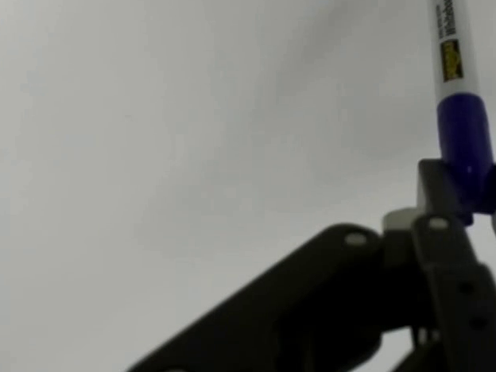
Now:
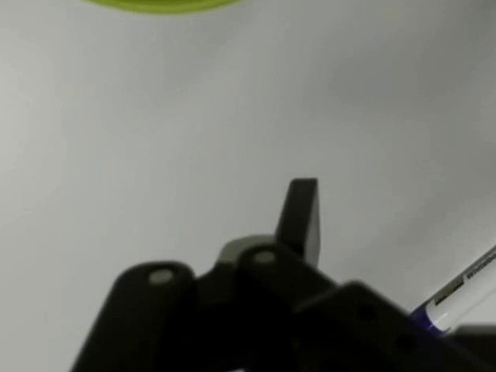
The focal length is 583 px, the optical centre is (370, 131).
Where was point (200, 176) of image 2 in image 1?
out of view
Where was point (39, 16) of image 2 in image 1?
out of view
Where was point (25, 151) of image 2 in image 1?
out of view
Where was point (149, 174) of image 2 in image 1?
out of view
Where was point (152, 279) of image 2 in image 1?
on the gripper
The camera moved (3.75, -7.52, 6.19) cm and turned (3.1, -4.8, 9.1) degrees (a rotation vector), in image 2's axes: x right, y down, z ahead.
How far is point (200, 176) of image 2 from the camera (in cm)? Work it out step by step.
Match in image 1: out of view, so can't triangulate
Estimated depth ≈ 25.8 cm
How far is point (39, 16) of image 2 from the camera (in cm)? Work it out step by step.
Match in image 1: out of view, so can't triangulate
Estimated depth ≈ 22.0 cm
